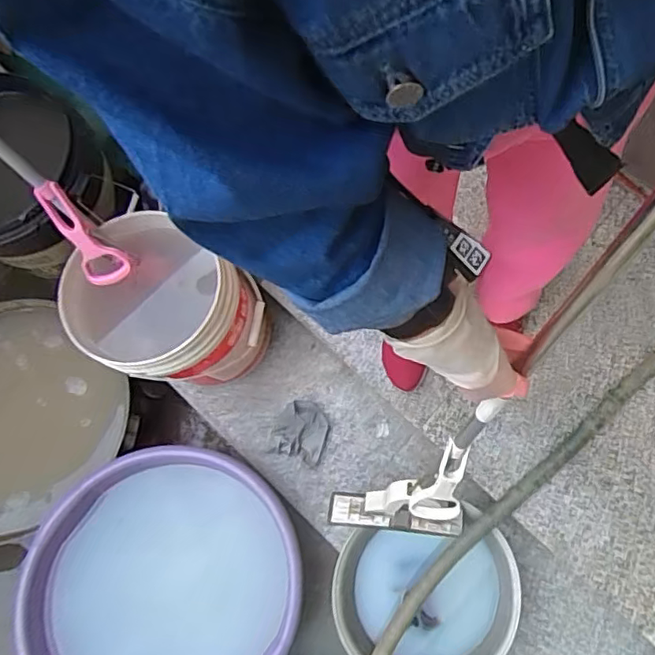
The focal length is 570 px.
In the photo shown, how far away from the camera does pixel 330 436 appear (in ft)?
4.481

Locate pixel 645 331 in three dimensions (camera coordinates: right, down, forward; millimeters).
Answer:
(691, 9, 1140)

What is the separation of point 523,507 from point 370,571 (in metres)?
0.357

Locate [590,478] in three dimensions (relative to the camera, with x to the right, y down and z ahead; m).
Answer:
(0.543, 0.311, 1.099)

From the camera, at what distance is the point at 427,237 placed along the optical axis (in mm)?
416

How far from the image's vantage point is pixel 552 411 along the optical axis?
1144 millimetres

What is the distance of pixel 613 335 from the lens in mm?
1153

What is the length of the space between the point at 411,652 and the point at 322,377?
2.025 ft

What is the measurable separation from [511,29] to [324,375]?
1216 mm

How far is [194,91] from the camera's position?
0.251m

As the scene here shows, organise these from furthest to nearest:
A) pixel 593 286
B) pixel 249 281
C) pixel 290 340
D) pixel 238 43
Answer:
pixel 290 340
pixel 249 281
pixel 593 286
pixel 238 43

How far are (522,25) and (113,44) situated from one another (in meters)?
0.155

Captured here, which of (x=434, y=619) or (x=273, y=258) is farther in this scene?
(x=434, y=619)

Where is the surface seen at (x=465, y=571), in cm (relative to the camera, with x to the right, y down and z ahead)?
(29.5, 51.0, 116.7)

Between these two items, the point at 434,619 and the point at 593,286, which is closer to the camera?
the point at 593,286

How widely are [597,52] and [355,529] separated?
3.679ft

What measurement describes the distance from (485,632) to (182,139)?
119.2cm

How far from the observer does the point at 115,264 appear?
1.182 meters

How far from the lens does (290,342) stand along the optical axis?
1.440 m

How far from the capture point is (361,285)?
38.0 centimetres

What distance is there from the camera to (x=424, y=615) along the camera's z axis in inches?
45.87

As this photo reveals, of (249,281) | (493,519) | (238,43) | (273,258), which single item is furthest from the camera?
(249,281)
